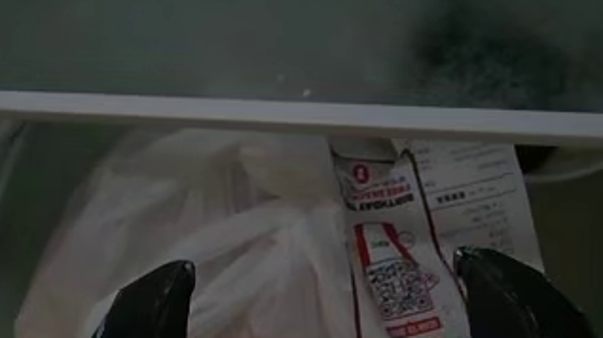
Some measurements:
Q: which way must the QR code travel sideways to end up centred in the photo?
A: Left
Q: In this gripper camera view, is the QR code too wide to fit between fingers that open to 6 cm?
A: No
